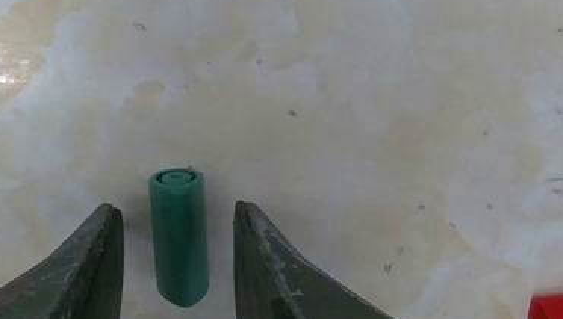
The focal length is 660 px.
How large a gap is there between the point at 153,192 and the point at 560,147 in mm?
101

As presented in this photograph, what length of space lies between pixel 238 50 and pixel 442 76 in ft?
0.160

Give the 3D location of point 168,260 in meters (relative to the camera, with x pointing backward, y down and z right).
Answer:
(-0.152, 0.023, -0.026)

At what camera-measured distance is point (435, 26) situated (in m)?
0.152

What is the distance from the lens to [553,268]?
186 mm

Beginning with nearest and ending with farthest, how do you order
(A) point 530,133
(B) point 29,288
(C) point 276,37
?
(B) point 29,288, (C) point 276,37, (A) point 530,133

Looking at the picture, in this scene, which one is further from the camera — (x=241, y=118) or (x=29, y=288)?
(x=241, y=118)

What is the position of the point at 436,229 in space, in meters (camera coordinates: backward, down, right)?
(-0.173, 0.017, 0.038)

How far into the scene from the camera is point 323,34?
14.7 cm

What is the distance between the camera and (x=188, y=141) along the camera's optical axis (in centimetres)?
14.9

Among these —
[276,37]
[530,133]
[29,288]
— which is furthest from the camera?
[530,133]

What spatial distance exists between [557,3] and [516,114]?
0.027 metres

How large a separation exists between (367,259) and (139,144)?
0.215ft

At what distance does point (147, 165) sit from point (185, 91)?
0.020 metres

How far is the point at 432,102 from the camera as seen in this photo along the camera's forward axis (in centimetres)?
15.9

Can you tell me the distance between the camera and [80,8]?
0.133 m

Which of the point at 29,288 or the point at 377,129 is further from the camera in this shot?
the point at 377,129

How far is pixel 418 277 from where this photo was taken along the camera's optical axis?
178mm

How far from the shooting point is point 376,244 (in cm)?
17.1

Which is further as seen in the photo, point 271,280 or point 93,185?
point 93,185

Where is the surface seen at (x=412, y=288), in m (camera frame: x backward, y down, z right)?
(-0.178, 0.033, 0.033)

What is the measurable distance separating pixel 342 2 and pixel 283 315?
0.082m

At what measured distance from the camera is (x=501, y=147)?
0.168 metres
